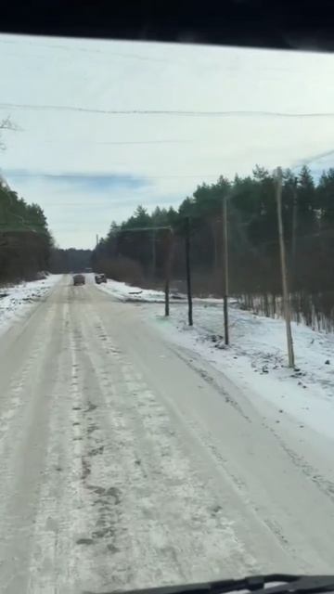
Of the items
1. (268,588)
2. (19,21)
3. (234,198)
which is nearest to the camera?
(268,588)

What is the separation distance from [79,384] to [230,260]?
36.2 meters

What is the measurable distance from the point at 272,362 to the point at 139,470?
6.44 metres

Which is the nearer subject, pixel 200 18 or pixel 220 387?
pixel 200 18

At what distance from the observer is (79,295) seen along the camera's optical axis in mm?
41031

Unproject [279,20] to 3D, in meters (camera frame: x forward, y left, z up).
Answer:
(6.00, -1.05, 2.56)

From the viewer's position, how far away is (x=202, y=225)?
2282 inches

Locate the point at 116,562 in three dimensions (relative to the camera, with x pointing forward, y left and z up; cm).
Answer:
(363, 28, -149)

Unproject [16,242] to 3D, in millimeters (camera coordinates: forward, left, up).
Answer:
(55250, 12875, 4635)

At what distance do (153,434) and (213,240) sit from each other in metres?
46.7

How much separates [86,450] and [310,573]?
2922 mm

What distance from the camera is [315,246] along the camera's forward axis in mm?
33688

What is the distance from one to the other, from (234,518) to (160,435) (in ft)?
7.24

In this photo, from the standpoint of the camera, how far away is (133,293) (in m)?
42.5

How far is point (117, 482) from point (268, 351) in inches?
327

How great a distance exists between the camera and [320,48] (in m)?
6.64

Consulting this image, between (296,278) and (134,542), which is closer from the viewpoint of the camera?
(134,542)

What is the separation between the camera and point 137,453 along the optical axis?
586 centimetres

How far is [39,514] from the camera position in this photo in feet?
14.4

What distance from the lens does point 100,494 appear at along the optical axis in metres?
4.79

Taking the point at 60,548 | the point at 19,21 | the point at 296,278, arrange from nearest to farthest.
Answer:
the point at 60,548
the point at 19,21
the point at 296,278

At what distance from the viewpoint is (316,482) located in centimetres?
501

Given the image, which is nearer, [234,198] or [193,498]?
[193,498]
